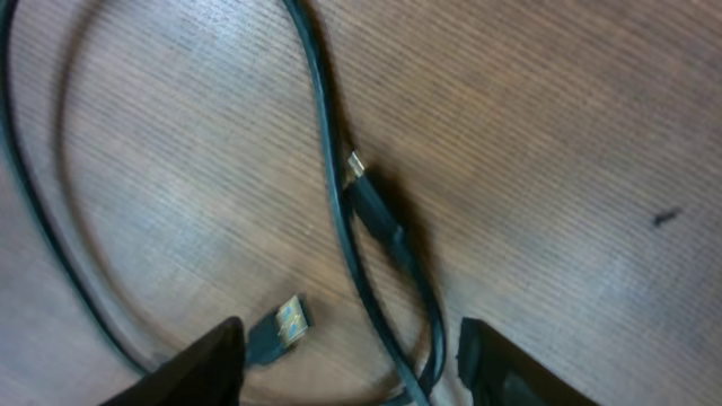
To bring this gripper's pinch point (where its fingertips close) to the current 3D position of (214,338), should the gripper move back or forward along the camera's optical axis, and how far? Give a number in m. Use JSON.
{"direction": "back", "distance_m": 0.018}

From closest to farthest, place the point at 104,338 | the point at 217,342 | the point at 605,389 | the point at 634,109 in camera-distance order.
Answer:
the point at 217,342
the point at 634,109
the point at 605,389
the point at 104,338

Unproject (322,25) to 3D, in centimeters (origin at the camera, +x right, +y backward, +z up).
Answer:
(-1.0, -10.5, 5.1)

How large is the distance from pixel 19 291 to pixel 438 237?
179 mm

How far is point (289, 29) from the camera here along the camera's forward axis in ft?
0.350

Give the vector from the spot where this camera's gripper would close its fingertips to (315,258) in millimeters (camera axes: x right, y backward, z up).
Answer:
(-14, -31, 15)

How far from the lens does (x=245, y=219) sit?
127mm

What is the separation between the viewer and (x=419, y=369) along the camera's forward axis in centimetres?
13.1

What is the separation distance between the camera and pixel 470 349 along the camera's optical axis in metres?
0.090

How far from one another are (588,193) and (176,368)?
0.111m

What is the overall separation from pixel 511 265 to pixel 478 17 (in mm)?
73

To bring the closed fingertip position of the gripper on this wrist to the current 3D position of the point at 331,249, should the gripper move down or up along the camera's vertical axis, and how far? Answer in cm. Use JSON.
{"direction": "up", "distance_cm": 1.9}

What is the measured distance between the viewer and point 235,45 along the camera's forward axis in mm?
111

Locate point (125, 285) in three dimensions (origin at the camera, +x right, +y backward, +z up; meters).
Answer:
(-0.093, -0.145, -0.034)

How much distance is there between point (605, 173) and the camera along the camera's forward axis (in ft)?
0.334

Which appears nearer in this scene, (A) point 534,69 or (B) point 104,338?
(A) point 534,69

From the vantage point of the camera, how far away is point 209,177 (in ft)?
0.410

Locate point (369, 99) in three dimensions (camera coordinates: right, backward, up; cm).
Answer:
(0.4, -10.8, 3.0)

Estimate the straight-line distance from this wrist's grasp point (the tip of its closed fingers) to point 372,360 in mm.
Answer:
46

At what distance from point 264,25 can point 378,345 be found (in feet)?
0.368

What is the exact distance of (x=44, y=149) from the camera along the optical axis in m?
0.134

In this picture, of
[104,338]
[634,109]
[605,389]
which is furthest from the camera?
[104,338]

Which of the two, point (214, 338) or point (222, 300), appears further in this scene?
point (222, 300)

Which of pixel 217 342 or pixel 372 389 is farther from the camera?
pixel 372 389

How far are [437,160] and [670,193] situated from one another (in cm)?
6.4

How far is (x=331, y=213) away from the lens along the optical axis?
0.394ft

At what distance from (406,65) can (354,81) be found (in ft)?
0.051
